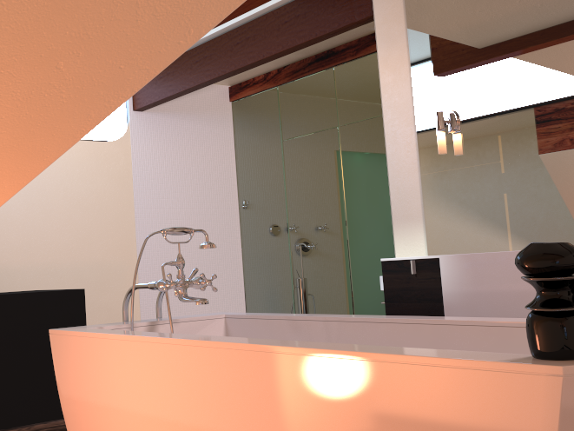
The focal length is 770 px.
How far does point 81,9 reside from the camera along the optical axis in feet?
4.56

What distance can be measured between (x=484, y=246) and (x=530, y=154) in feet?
1.60

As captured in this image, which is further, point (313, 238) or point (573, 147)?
point (313, 238)

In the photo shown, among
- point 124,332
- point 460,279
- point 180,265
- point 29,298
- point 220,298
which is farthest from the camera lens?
point 220,298

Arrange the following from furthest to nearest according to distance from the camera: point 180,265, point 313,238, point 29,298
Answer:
1. point 313,238
2. point 29,298
3. point 180,265

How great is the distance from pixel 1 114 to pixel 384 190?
4.28 metres

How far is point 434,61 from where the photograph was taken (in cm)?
394

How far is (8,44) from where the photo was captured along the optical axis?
1393mm

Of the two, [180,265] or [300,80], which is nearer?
[180,265]

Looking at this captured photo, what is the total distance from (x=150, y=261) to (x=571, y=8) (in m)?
3.97

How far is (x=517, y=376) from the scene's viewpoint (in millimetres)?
1346

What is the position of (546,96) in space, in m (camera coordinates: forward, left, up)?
(3.47, -1.15, 0.53)

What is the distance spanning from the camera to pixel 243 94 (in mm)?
6884

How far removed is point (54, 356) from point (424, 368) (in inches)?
69.6

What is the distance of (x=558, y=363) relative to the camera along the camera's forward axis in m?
1.31

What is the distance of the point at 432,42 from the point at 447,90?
28 centimetres

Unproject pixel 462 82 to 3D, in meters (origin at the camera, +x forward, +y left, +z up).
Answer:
(3.81, -0.86, 0.65)

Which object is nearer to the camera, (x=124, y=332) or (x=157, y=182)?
(x=124, y=332)

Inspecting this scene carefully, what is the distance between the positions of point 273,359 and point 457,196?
220 cm

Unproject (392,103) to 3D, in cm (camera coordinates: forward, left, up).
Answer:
(417, -57, 60)

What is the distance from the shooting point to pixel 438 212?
3.91 metres

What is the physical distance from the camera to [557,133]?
3.42 m

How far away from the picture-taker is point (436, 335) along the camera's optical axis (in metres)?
2.36
